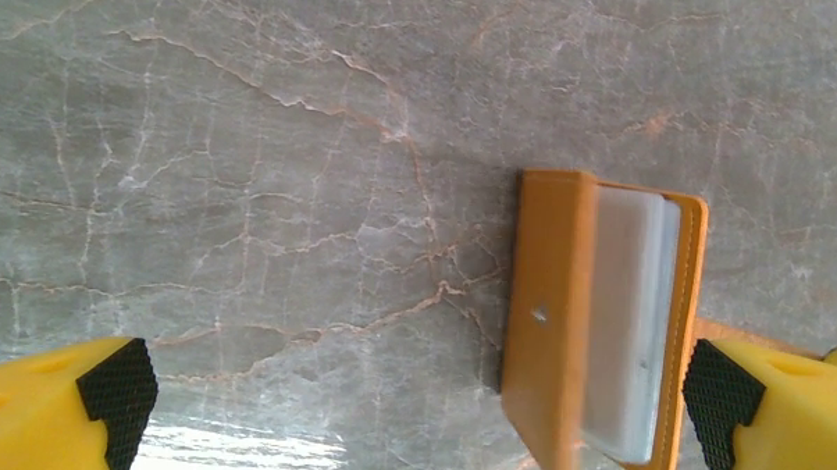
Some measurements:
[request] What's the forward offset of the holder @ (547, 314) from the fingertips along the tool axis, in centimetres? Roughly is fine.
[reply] About 10 centimetres.
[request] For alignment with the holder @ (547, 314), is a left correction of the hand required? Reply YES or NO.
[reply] NO.
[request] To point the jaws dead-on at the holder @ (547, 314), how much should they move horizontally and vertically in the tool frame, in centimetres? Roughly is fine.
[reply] Right by 5 centimetres / down by 7 centimetres.
